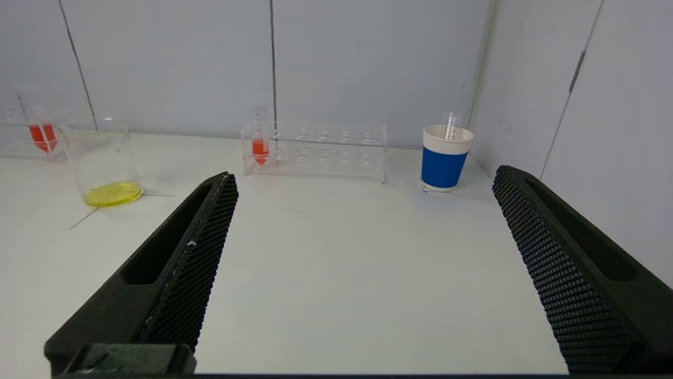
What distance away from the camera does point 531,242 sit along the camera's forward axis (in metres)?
0.102

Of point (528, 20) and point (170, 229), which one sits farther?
point (528, 20)

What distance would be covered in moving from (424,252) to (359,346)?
15.8 cm

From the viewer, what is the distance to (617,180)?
1.080 feet

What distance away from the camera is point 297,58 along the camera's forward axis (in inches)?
26.22

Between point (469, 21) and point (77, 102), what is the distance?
81.5cm

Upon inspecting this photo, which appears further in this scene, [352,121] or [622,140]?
[352,121]

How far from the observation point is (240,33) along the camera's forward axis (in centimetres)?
64.9

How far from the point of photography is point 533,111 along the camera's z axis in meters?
0.483

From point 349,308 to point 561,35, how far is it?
42.2 centimetres

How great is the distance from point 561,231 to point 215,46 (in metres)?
0.708

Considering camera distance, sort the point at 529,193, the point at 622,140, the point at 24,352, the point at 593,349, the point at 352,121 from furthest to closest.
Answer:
1. the point at 352,121
2. the point at 622,140
3. the point at 24,352
4. the point at 529,193
5. the point at 593,349

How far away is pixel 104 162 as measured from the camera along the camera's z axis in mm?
435

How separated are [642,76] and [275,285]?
39.6 centimetres

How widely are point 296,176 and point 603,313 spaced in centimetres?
51.9

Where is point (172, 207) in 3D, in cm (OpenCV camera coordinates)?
(-22.9, 1.9, 46.8)

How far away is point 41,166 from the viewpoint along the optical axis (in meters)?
0.568

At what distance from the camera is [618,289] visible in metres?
0.074

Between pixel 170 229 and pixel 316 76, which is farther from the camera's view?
pixel 316 76

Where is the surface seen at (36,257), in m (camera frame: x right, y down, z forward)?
(-0.327, 0.068, 0.366)

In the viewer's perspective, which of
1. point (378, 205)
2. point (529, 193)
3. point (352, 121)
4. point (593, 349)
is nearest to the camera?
point (593, 349)

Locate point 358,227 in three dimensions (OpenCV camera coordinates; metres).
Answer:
(0.025, 0.043, 0.447)

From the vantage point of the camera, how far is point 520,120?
0.518m
